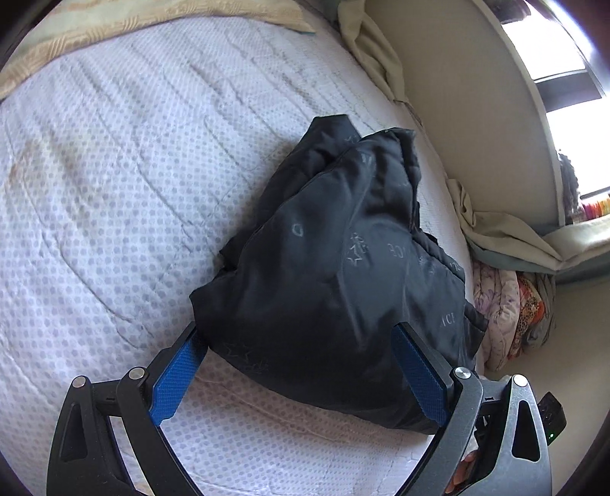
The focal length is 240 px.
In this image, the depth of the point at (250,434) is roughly 5.3 in.
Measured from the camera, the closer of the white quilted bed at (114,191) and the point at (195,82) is the white quilted bed at (114,191).
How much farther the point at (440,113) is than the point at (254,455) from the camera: 18.4 in.
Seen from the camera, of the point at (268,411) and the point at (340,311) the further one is the point at (268,411).
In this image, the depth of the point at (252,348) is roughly 4.1 in.
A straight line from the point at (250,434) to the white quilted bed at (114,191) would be 7.4 in long.
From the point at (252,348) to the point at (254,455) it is 4.4 in.
